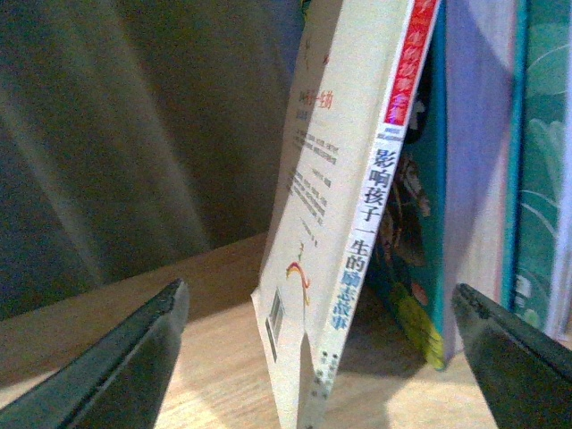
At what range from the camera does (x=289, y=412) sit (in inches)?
6.16

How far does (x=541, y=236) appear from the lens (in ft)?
0.518

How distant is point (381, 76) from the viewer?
0.103 meters

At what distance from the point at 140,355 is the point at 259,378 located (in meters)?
0.161

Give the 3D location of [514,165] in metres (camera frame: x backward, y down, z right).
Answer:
(-0.151, -0.023, 0.098)

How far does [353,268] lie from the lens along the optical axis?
0.115m

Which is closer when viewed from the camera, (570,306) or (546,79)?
(546,79)

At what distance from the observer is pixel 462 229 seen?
0.160 m

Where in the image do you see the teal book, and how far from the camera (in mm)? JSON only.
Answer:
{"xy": [420, 224], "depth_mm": 168}

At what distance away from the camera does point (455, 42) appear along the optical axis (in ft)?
0.412

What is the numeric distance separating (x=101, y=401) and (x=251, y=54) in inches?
16.10

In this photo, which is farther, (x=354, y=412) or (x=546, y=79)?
(x=354, y=412)

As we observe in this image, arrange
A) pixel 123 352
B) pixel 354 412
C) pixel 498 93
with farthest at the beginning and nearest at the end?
pixel 354 412 → pixel 498 93 → pixel 123 352

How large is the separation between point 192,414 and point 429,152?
0.193m

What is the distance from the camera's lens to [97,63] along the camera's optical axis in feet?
1.243

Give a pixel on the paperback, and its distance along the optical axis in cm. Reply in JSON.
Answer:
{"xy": [344, 224], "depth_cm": 11.8}

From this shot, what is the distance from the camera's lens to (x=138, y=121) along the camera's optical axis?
40.8 centimetres

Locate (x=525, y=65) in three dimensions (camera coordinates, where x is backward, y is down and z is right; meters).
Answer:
(-0.137, -0.060, 0.094)

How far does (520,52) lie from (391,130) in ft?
0.253
